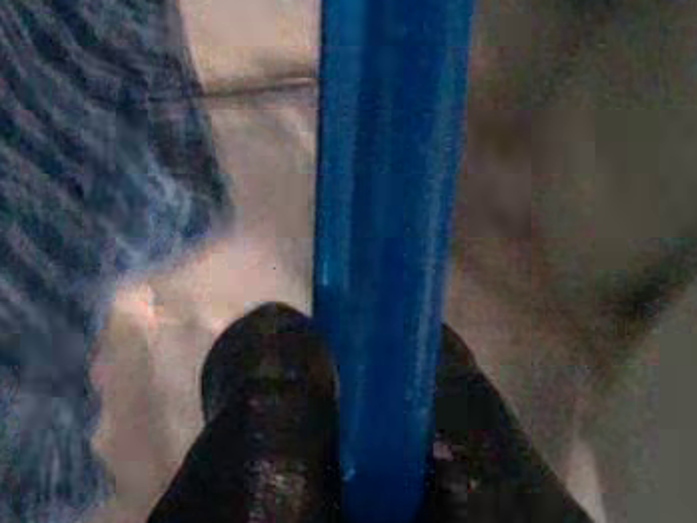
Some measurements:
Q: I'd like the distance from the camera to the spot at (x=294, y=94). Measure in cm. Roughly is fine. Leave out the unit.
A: 85
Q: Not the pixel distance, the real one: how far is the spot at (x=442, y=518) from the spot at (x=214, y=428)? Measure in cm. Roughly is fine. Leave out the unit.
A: 2
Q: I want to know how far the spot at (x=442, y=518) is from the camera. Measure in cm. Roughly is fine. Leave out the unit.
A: 6
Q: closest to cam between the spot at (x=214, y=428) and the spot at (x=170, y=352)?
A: spot at (x=214, y=428)
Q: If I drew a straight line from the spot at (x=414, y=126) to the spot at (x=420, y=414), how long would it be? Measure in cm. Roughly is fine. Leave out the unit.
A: 2
